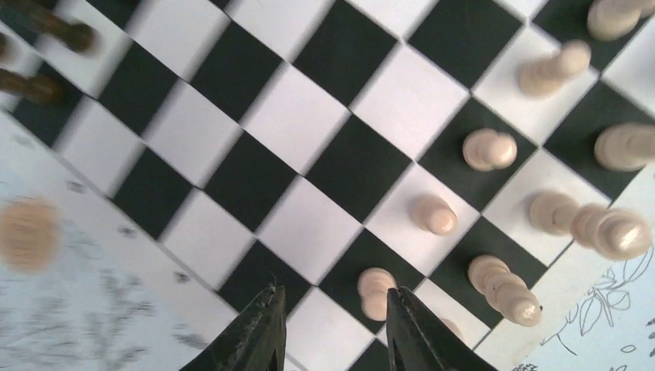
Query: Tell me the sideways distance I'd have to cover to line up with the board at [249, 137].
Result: Left: 0.041 m
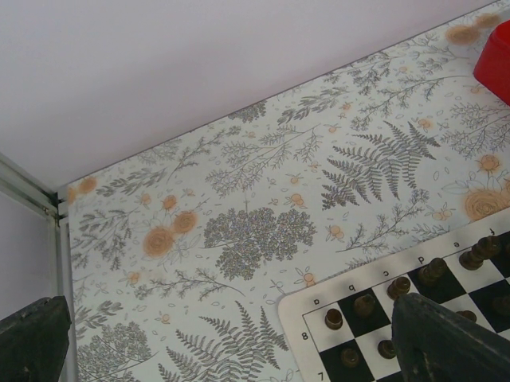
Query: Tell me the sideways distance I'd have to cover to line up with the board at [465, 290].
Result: Right: 0.223 m
